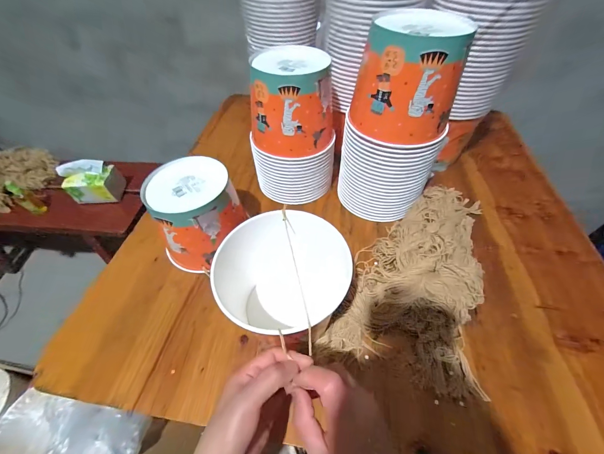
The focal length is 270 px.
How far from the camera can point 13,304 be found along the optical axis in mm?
1193

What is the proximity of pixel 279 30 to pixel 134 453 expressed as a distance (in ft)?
2.922

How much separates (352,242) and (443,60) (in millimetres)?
299

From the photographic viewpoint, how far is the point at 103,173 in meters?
0.836

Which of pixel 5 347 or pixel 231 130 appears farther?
pixel 5 347

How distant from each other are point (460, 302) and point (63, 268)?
171.2 centimetres

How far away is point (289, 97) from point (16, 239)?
1515mm

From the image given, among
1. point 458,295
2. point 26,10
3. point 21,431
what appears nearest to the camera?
point 458,295

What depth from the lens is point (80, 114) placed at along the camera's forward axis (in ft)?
3.383

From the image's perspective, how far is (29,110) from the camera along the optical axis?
968 mm

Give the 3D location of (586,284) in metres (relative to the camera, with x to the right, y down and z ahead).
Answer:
(0.452, 0.092, 0.425)

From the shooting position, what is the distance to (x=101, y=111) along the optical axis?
1.041 meters

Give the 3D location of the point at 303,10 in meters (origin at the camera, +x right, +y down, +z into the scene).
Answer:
(0.004, -0.450, 0.555)

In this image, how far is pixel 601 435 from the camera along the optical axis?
12.34 inches

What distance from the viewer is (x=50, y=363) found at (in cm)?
37.9

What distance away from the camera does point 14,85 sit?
892 mm

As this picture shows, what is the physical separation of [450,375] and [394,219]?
26.8 cm

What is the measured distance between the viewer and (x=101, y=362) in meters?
0.380

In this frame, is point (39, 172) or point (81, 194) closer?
point (81, 194)

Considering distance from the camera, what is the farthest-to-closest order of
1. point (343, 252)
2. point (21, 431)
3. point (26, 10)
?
point (26, 10)
point (21, 431)
point (343, 252)

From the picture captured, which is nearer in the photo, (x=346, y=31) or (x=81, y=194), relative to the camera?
(x=346, y=31)

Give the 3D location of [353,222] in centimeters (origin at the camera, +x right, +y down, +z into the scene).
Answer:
(10.3, -0.8, 52.7)

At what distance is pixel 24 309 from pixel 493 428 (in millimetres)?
1756
